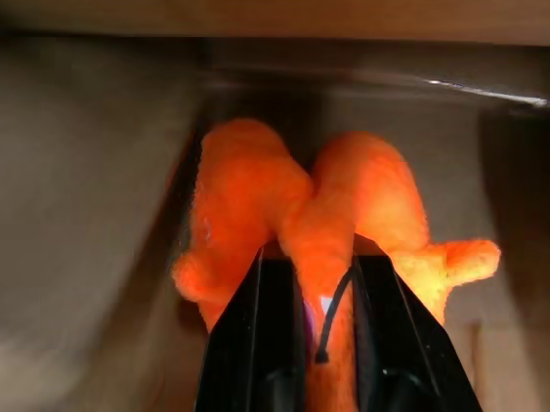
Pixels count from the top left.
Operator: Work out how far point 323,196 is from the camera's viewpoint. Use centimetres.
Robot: Maybe 9.7 centimeters.
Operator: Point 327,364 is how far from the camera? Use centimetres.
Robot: About 6.8 centimeters.
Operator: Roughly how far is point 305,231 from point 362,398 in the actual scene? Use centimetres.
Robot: Estimated: 3.3 centimeters.
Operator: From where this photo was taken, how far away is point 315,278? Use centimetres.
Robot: 7.4 centimeters from the camera.
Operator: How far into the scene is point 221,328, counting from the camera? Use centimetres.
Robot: Close to 6.5 centimeters.
